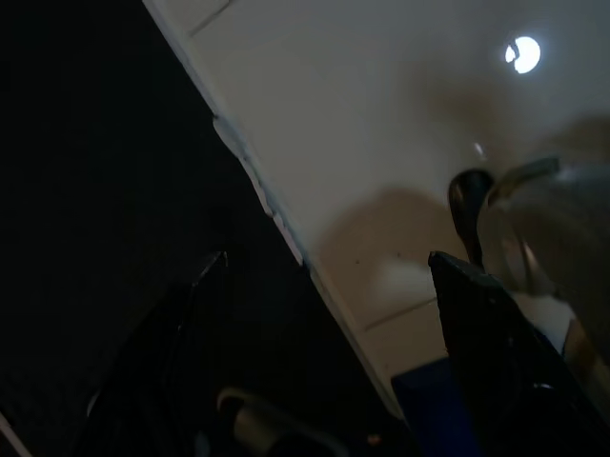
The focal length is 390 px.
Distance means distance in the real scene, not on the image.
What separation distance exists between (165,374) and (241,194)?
1.886ft

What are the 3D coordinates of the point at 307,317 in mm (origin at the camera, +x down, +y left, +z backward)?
(151, 3, -667)

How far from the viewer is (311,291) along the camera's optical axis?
656mm

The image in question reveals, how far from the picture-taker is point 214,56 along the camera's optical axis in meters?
0.594

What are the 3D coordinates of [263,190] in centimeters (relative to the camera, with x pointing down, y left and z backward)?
(-6.3, 7.3, -62.7)

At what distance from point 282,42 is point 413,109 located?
8.60 inches

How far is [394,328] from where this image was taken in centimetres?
65.5

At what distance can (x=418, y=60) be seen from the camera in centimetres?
55.0

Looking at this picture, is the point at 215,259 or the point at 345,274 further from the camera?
the point at 345,274

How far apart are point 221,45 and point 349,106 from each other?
0.713ft

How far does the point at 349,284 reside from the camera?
0.647 meters

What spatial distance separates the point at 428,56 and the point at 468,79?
6.5 cm

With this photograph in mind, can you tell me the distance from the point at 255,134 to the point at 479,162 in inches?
13.49

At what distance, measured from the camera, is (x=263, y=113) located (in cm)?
60.2

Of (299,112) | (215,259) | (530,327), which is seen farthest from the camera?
(299,112)

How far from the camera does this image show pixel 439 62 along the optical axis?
1.793ft

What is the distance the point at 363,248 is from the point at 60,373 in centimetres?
71.1

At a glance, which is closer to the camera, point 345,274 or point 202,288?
point 202,288

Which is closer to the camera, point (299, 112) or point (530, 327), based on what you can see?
point (530, 327)

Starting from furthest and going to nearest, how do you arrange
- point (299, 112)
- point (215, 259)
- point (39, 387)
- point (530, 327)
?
point (39, 387), point (299, 112), point (215, 259), point (530, 327)

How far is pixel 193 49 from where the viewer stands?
23.48 inches

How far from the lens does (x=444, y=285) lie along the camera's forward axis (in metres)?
0.102

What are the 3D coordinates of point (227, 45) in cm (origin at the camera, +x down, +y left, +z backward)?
(-28.2, 12.5, -58.8)
